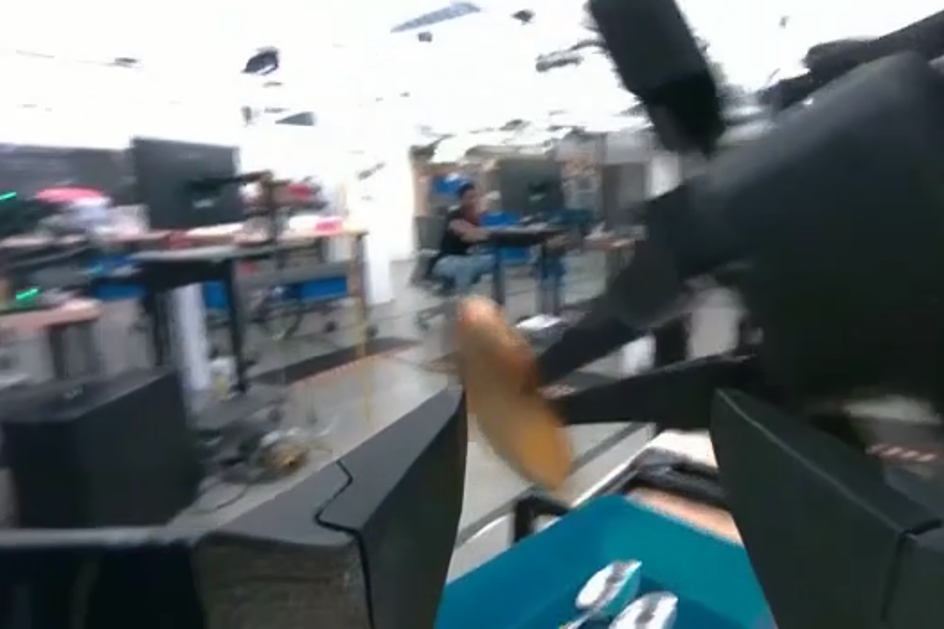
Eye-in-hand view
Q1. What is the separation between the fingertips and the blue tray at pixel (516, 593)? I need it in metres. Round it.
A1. 0.43 metres

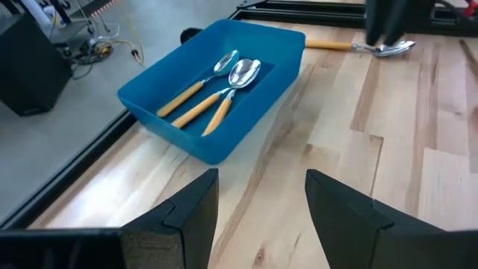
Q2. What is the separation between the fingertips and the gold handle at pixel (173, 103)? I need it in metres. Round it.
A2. 0.33 metres

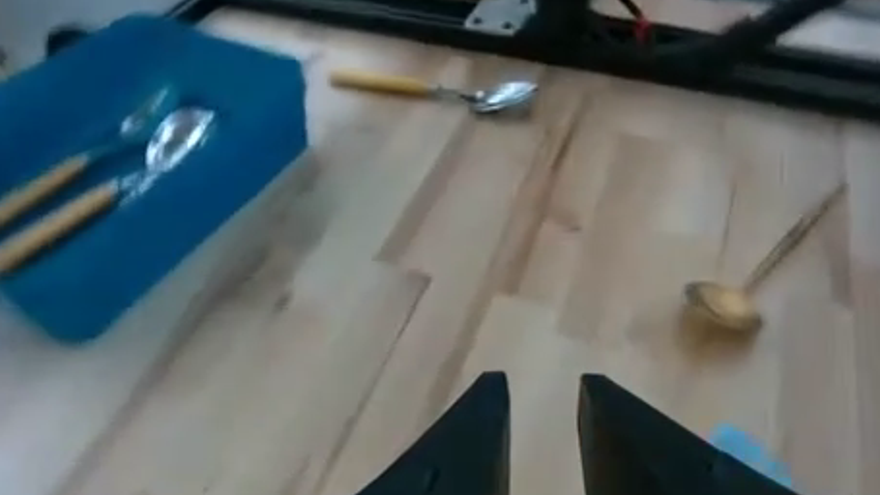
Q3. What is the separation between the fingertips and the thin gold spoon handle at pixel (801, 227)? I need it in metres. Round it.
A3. 0.41 metres

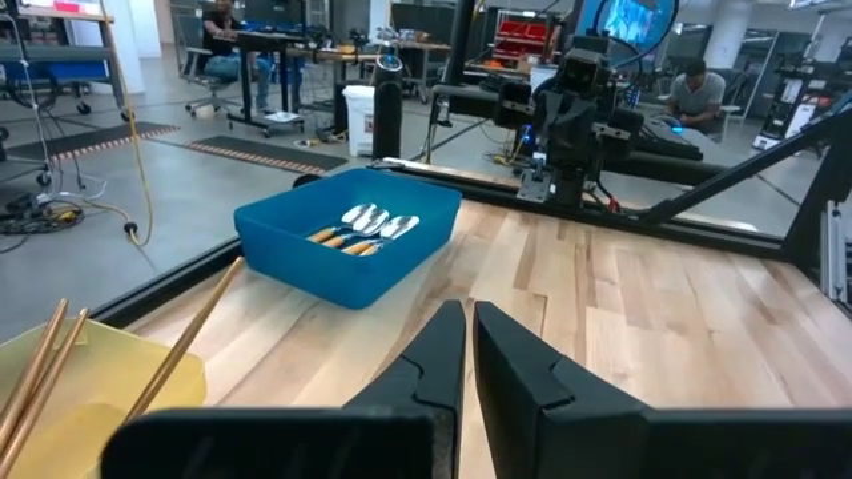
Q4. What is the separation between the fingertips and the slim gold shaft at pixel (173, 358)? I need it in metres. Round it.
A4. 0.23 metres

